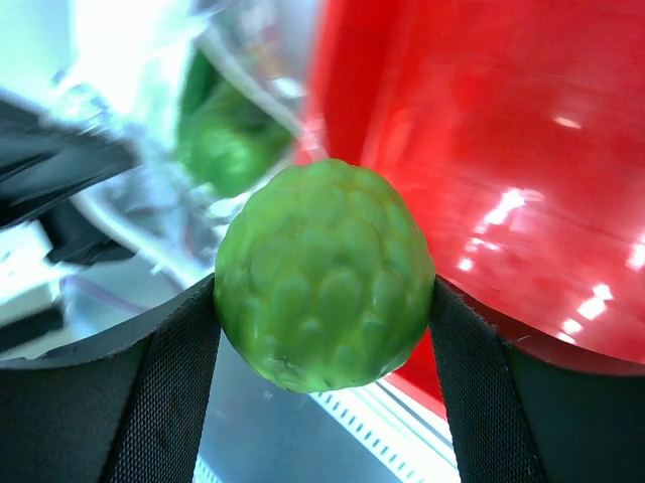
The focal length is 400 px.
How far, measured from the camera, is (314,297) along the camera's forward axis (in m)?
0.112

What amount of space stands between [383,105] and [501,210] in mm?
119

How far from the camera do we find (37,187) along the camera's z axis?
204 mm

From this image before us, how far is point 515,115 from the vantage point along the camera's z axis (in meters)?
0.263

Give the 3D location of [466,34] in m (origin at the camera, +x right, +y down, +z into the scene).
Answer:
(0.096, -0.134, 0.266)

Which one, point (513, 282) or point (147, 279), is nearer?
point (513, 282)

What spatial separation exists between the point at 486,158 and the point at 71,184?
0.263 meters

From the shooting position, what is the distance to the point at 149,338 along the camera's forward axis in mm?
86

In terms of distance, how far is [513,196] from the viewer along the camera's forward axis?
0.903ft

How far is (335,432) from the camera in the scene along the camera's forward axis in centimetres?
45.2

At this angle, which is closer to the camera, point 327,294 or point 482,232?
point 327,294

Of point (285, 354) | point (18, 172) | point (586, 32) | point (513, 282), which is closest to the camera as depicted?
point (285, 354)

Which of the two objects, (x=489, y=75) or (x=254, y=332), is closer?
(x=254, y=332)

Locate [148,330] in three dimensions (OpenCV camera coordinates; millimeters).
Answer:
(-39, 22, 85)

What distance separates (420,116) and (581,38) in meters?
0.106

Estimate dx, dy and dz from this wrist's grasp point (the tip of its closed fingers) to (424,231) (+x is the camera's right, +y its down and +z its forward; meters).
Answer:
(0.082, -0.018, 0.171)

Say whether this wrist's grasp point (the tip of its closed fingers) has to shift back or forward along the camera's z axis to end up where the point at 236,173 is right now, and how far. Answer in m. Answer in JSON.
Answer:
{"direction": "forward", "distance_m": 0.145}

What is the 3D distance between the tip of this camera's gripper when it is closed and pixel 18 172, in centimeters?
16.6

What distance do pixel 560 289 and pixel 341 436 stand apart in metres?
0.303

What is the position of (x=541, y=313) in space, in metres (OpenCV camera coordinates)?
(0.157, 0.059, 0.280)

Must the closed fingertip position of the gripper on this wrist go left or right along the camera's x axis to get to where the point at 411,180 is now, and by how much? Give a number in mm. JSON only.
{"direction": "right", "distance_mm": 70}

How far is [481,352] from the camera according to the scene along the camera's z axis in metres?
0.076

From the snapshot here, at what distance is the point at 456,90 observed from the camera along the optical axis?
0.278 meters

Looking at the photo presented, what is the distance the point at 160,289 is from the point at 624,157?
0.579 m

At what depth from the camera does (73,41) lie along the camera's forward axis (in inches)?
22.76

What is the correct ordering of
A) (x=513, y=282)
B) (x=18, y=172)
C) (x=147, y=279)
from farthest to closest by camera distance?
1. (x=147, y=279)
2. (x=513, y=282)
3. (x=18, y=172)

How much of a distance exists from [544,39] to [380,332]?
0.230 meters
